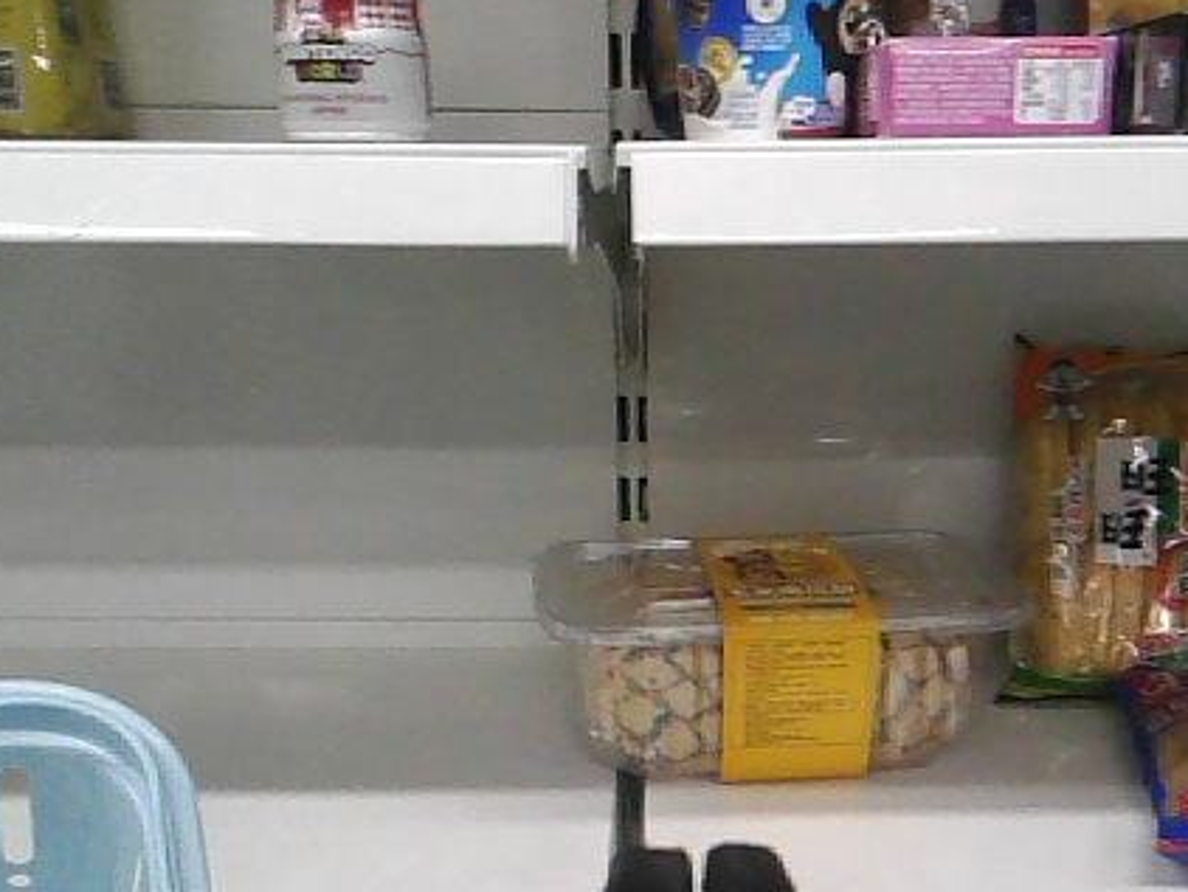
Hey, quick question: would the yellow label be narrow enough for the gripper if the fingers open to 1 inch? No
Left or right: in which direction does the yellow label need to move to be horizontally centred, with the camera kept still? Left
